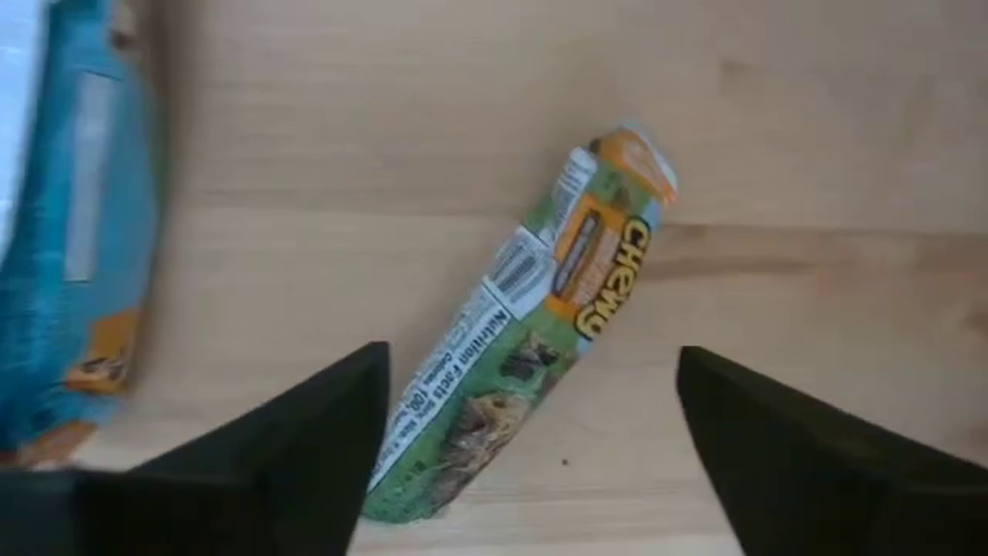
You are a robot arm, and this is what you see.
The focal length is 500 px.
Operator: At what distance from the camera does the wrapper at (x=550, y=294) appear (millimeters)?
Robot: That's 133 millimeters.
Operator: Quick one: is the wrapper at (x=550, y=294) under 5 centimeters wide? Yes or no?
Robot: Yes
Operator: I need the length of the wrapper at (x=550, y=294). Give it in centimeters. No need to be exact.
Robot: I make the wrapper at (x=550, y=294) about 13 centimeters.
